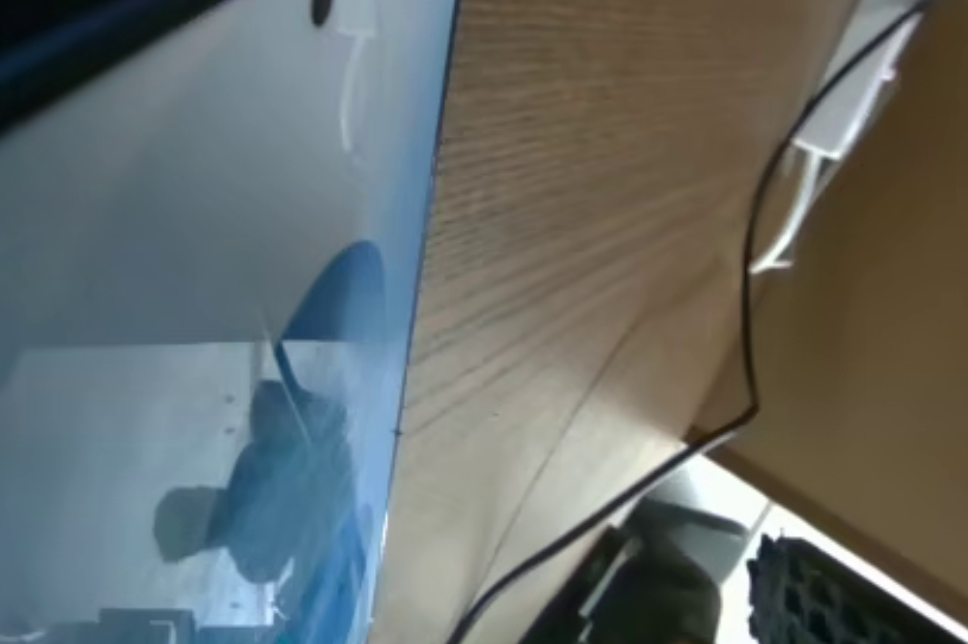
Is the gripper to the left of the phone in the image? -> no
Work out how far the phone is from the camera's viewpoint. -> 6.2cm
